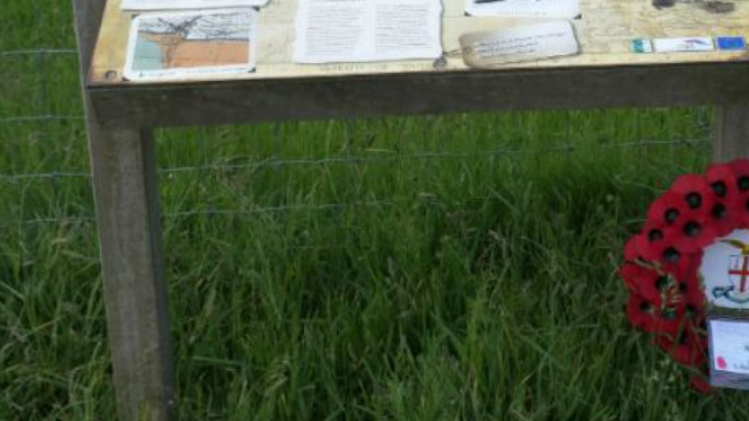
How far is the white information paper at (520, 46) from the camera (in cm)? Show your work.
Edges: (460, 49), (577, 36)
True size: about 23.9 cm
Size in pixels = sqrt((577 - 460)^2 + (49 - 36)^2) = 118 px
Focal length: about 1370 px
Depth = focal length * true size / size in pixels = 1370 * 23.9 / 118 = 277.5 cm
